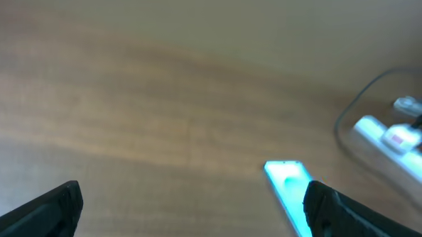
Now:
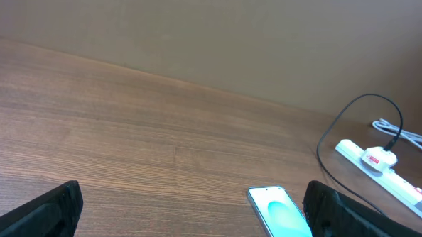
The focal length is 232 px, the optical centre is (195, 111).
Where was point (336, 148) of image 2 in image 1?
[355, 126]
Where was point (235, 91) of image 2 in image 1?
[250, 64]
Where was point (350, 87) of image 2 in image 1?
[374, 63]
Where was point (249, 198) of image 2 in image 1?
[265, 171]
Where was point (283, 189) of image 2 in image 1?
[301, 163]
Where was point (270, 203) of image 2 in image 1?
[287, 177]
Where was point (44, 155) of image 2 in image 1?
[55, 122]
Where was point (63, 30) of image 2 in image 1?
out of view
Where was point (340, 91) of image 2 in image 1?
[363, 66]
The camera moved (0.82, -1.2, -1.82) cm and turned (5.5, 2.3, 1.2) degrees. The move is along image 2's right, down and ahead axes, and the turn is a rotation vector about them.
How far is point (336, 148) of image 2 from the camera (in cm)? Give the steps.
Same point in image 1: (355, 126)
Lens distortion: small
Corrected for the turn = (355, 126) rotated by (-5.5, -2.3, -1.2) degrees = (344, 145)
Disparity in x = 344 − 336 = 8 px, too small to triangulate
Depth by eye ≈ 55.8 cm
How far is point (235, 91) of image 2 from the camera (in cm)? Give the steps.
Same point in image 1: (250, 64)
Lens distortion: small
Corrected for the turn = (250, 64) rotated by (-5.5, -2.3, -1.2) degrees = (239, 86)
Disparity in y = 86 − 91 = -5 px, too small to triangulate
Depth by eye ≈ 67.3 cm
